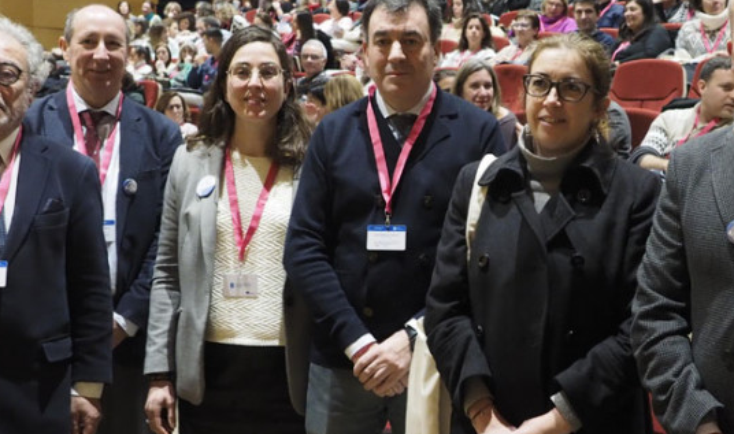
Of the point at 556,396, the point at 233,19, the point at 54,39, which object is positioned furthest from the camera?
the point at 54,39

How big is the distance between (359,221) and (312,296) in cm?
17

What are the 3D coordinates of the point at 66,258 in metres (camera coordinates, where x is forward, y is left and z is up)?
(1.80, 0.56, -0.08)

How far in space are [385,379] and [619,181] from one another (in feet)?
1.85

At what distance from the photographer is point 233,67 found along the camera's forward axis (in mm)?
2047

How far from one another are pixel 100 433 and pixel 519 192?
112 cm

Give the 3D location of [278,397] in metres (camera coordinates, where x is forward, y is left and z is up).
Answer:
(1.98, 0.18, -0.37)

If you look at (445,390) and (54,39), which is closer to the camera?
(445,390)

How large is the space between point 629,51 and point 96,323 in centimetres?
472

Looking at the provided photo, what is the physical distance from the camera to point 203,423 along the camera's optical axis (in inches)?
77.6

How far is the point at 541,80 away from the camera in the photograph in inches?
61.2

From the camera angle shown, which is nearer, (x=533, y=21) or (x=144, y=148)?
(x=144, y=148)

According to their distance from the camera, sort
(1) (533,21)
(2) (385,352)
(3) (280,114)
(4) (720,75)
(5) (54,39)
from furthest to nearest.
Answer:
(5) (54,39), (1) (533,21), (4) (720,75), (3) (280,114), (2) (385,352)

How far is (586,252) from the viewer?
4.85 ft

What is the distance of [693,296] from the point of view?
129cm

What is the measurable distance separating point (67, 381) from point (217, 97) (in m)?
0.70

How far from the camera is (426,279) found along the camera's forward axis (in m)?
1.82

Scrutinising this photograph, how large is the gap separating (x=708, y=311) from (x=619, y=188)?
0.33 meters

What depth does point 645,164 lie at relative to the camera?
10.6 feet

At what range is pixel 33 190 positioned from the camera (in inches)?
68.7

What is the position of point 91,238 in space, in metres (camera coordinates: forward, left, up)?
(1.81, 0.51, -0.04)

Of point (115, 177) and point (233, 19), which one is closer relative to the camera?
point (115, 177)

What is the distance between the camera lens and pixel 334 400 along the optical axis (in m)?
1.84
